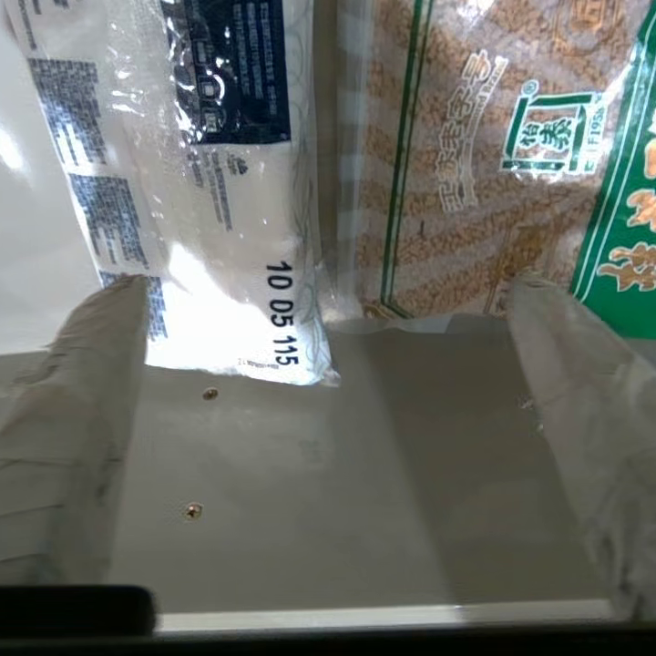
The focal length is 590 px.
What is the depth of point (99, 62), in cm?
17.9
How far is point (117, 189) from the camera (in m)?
0.210
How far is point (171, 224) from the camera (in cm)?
21.9
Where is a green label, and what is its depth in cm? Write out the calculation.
Position in the image: (564, 147)
Endpoints: (512, 123), (602, 142)
Span in pixels = sqrt((602 - 512)**2 + (142 - 123)**2) = 92 px
Physical span ~ 3.1 cm
Depth = focal length * physical span / span in pixels = 590 * 3.1 / 92 = 19.9 cm
